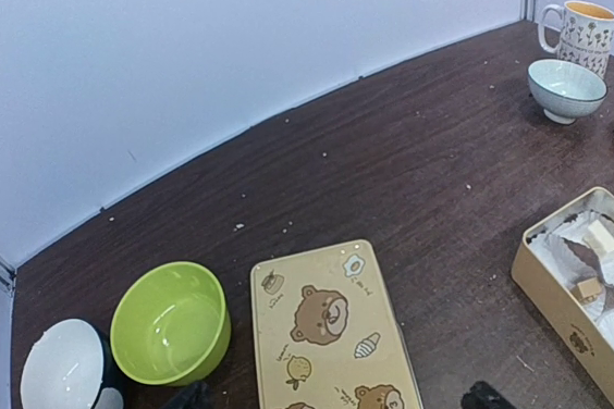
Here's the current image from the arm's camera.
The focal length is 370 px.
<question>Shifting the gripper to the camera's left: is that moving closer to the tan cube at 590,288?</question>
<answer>No.</answer>
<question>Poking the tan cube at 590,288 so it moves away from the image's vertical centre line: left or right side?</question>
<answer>Left.</answer>
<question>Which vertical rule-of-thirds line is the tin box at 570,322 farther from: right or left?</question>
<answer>Left.</answer>
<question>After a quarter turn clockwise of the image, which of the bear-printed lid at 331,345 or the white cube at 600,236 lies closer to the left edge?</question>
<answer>The bear-printed lid.</answer>
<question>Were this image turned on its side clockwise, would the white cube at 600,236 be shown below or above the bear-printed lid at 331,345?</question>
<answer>Below.</answer>
